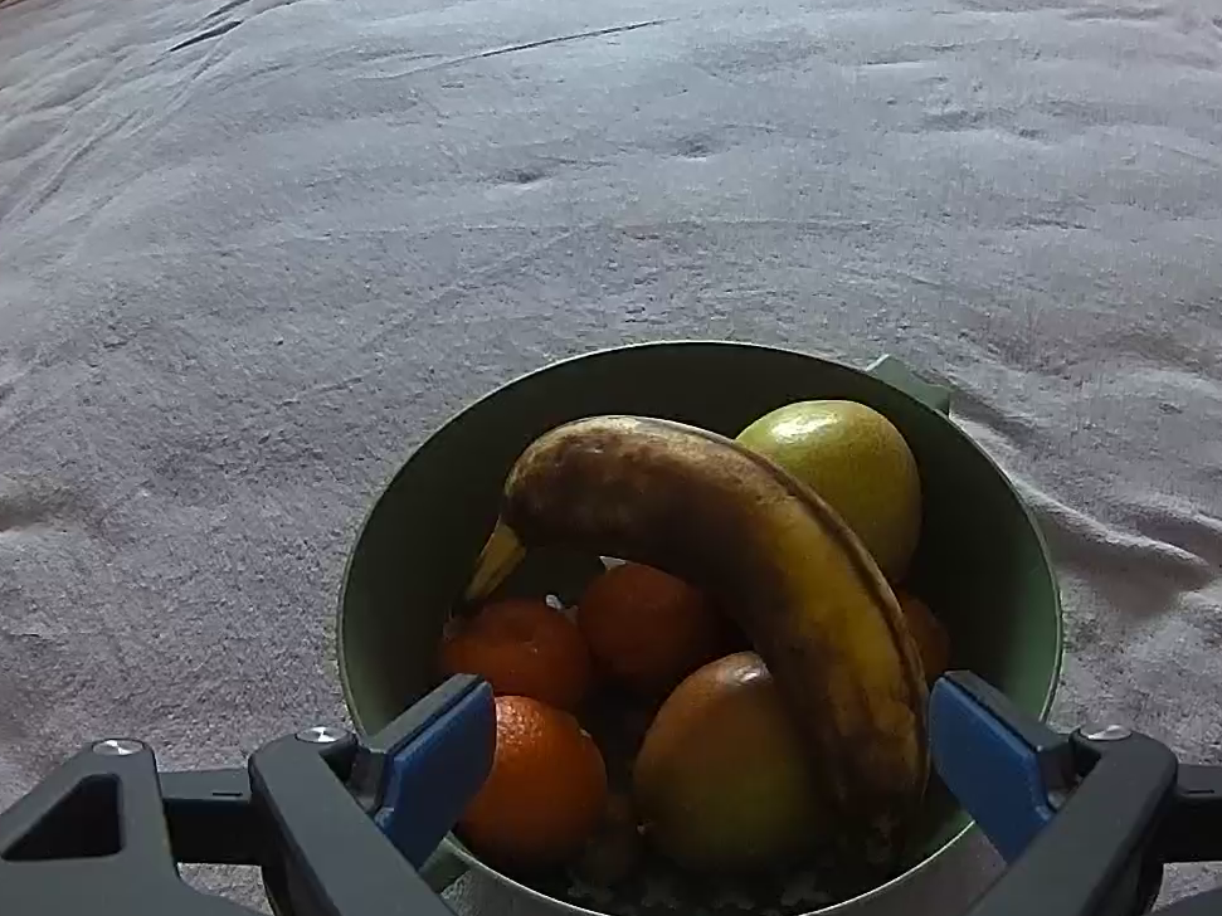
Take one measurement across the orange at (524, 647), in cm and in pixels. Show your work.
Physical size ≈ 4.4 cm
Edges: (447, 631), (591, 662)
Size in the image = √((591 − 447)² + (662 − 631)²) = 147 px
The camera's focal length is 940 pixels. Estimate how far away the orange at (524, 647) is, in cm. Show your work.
Distance from the camera = focal length × physical size / size in the image = 940 × 4.4 / 147 = 28.1 cm
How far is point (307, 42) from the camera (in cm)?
72.4
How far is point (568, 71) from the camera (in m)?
0.636
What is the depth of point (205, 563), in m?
0.338
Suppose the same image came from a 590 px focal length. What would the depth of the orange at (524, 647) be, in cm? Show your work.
Distance from the camera = focal length × physical size / size in the image = 590 × 4.4 / 147 = 17.7 cm
